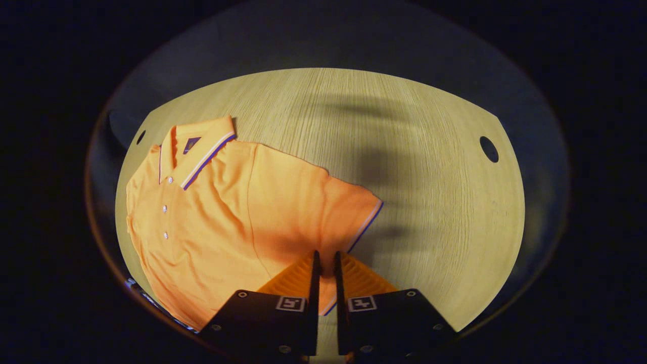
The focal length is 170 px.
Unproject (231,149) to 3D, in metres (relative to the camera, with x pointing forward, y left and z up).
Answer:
(0.168, 0.110, 0.049)

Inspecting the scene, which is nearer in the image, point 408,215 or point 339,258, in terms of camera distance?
point 339,258

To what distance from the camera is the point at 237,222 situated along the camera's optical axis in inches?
5.80

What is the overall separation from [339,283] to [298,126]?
0.586 ft

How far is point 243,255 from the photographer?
0.445 feet

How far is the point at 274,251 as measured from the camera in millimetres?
140

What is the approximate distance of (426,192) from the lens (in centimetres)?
15.1

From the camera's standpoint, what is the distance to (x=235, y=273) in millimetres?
130

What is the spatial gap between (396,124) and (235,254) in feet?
0.812

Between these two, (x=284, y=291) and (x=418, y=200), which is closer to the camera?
(x=284, y=291)

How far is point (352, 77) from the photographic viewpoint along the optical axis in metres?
0.202

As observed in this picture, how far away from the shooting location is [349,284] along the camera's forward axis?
85mm

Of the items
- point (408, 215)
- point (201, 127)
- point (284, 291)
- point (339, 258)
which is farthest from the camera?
point (201, 127)

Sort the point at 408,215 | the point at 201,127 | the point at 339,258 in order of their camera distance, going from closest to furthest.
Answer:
the point at 339,258
the point at 408,215
the point at 201,127

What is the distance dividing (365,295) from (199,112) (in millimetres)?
354

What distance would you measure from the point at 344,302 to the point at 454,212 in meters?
0.164

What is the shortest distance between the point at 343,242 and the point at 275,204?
0.077 meters

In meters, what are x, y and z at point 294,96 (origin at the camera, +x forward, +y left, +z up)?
(0.190, 0.040, 0.140)

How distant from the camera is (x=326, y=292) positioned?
0.402ft

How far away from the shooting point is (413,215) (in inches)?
5.70

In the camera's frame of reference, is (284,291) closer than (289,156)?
Yes

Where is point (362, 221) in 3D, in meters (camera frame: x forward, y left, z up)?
(0.145, -0.035, -0.037)

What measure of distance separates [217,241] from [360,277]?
148mm
